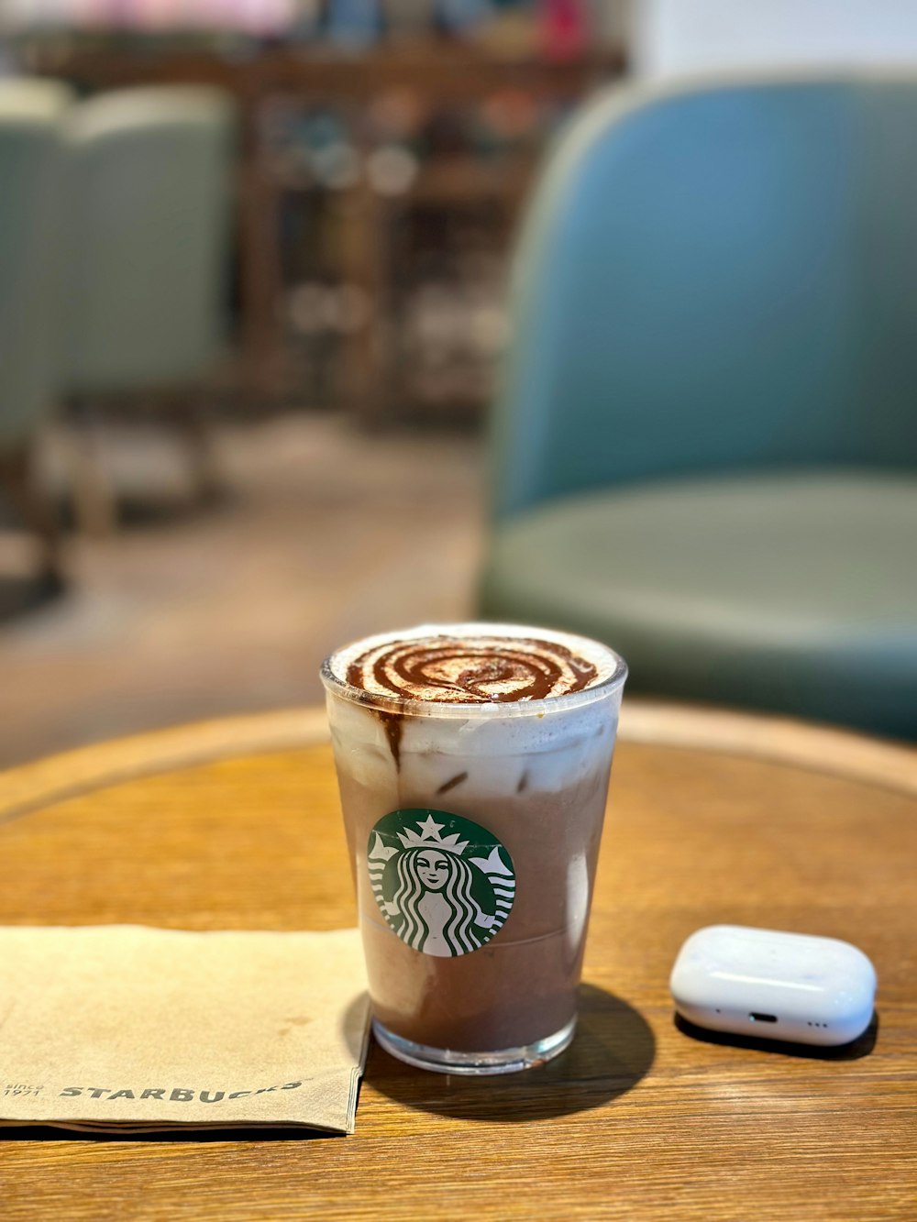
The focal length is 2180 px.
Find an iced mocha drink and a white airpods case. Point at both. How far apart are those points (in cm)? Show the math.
Iced mocha drink: at (473, 830), depth ≈ 62.1 cm
White airpods case: at (773, 984), depth ≈ 64.0 cm
Offset in the image plane ≈ 10.0 cm
Depth offset = 64.0 - 62.1 = 1.9 cm
Total distance = √(offset in the image plane² + depth offset²) = √(10.0² + 1.9²) = 10.2 cm
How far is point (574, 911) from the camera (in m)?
0.635
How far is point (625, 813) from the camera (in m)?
0.717
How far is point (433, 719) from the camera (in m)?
0.615
